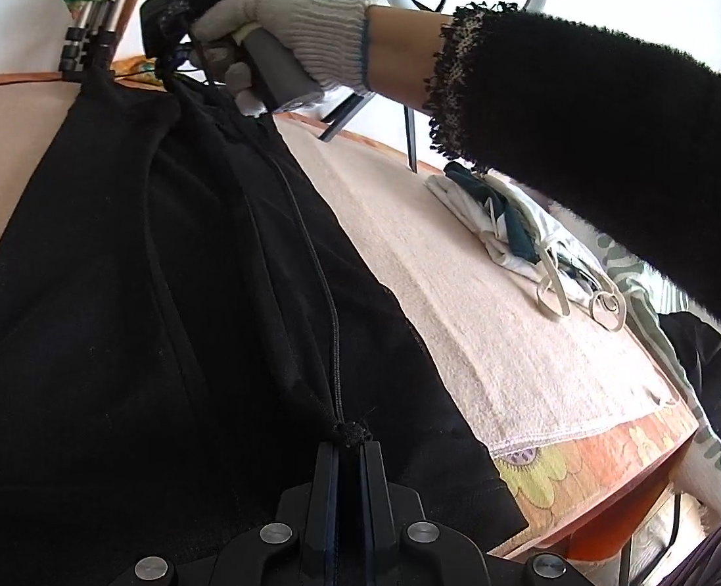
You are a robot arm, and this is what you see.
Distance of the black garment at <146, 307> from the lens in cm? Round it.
Roughly 15 centimetres from the viewpoint.
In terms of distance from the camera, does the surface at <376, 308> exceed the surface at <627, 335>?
No.
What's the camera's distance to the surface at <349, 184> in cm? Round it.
41 centimetres.
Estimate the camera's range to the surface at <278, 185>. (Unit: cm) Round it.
Maybe 30 centimetres.
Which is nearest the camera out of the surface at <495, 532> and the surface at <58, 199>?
That would be the surface at <495, 532>.
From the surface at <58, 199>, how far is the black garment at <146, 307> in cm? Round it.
Looks like 11 centimetres.
